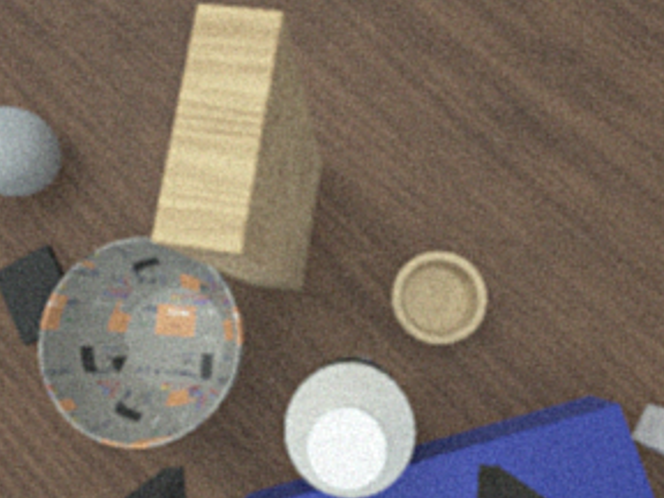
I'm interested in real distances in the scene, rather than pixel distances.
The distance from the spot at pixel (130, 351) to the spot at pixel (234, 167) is 21 cm.
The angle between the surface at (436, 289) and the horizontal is 0 degrees.
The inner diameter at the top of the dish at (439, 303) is 5 cm.
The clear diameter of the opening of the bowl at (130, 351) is 11 cm.
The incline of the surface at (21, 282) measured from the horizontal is 0 degrees.
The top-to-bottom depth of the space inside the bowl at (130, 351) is 5 cm.
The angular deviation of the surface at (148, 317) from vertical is 89 degrees.
